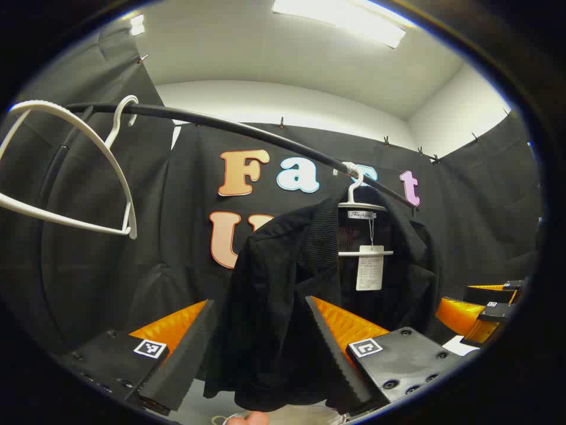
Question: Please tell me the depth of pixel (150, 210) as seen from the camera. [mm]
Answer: 731

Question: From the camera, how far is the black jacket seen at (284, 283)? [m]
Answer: 0.257

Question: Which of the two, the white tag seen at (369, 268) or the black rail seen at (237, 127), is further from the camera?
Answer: white tag

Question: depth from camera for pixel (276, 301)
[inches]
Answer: 9.4

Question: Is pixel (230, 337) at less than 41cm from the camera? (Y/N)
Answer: Y

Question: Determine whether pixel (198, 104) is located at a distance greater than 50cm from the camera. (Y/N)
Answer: Y

